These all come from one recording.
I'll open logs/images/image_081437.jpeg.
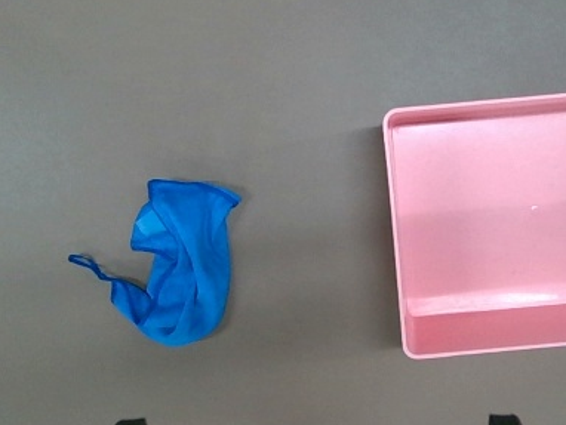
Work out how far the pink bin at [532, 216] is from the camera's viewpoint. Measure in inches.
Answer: 23.7 in
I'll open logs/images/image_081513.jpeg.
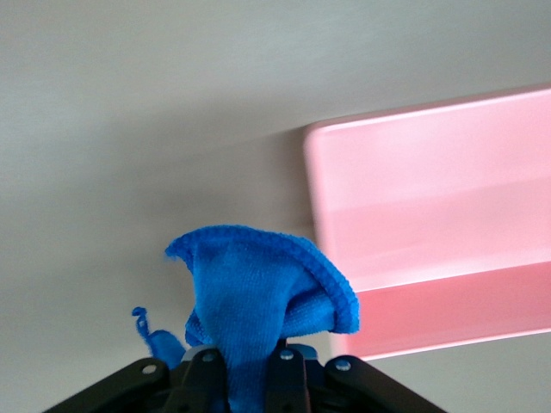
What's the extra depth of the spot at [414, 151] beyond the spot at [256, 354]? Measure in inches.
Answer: 9.4 in
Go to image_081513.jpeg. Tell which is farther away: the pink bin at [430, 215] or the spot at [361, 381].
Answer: the pink bin at [430, 215]
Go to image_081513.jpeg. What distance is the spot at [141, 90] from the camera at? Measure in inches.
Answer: 12.8 in
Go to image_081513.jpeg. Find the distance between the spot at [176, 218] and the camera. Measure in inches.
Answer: 14.8 in
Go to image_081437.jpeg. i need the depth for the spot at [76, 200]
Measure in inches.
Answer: 26.9 in
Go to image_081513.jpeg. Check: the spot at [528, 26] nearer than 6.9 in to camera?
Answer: nope
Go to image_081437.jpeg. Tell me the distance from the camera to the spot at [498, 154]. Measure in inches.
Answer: 23.6 in
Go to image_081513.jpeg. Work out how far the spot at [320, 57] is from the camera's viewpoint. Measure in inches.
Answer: 12.6 in
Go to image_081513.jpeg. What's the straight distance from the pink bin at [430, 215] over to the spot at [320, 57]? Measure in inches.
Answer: 8.5 in
